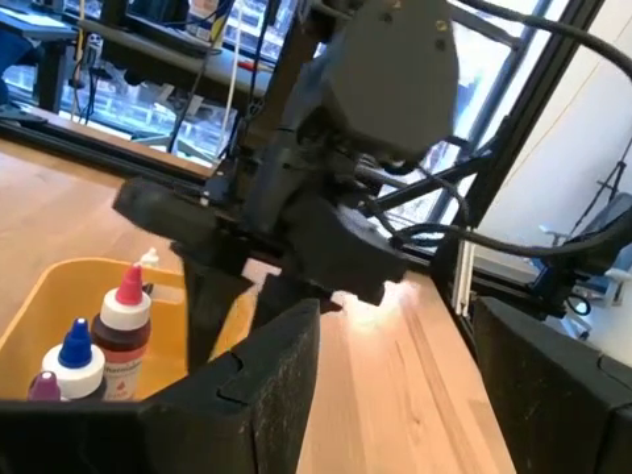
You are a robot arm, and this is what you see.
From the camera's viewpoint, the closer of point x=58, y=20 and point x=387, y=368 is point x=387, y=368.
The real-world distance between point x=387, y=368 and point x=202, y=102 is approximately 31.9 in.
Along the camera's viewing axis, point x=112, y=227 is 20.7 in out.
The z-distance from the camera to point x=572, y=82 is 93.9 in.
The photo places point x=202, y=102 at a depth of 40.6 in.
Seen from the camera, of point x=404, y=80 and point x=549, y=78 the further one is point x=549, y=78.
